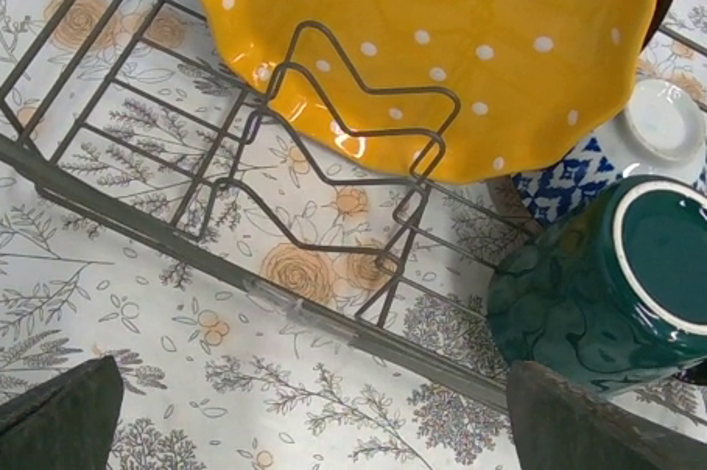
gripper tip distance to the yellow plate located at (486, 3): 7.7 in
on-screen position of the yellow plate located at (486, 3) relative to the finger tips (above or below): above
